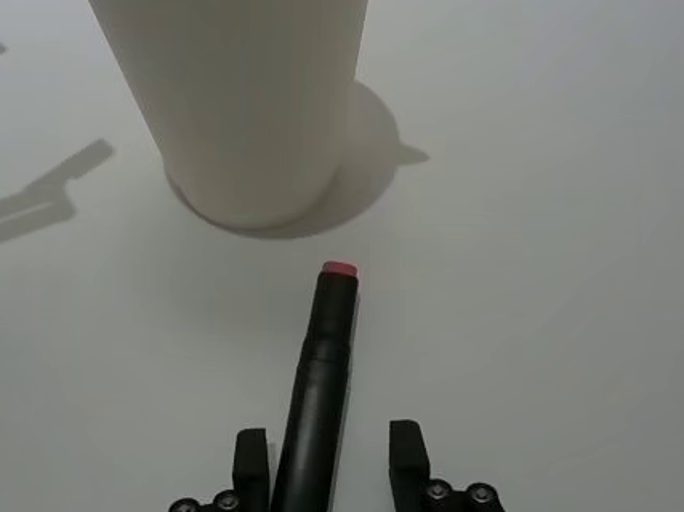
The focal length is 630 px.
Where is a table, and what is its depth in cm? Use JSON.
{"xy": [639, 200], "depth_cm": 24.2}
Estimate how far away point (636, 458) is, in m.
0.189
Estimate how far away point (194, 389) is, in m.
0.200
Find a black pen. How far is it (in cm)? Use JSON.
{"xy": [313, 399], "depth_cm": 18.2}
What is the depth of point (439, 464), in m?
0.187
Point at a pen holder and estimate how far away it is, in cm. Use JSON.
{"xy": [234, 50], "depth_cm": 15.5}
